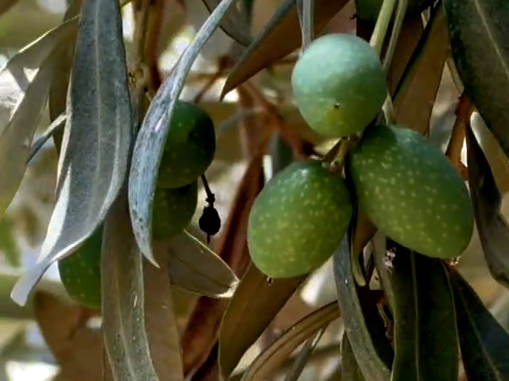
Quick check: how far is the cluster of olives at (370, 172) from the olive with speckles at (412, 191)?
Around 0.008 meters, point to point.

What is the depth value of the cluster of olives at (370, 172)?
0.277 meters, roughly.

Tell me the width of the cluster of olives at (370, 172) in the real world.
Something like 0.033 meters.

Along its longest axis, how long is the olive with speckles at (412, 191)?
It's about 0.022 meters long.

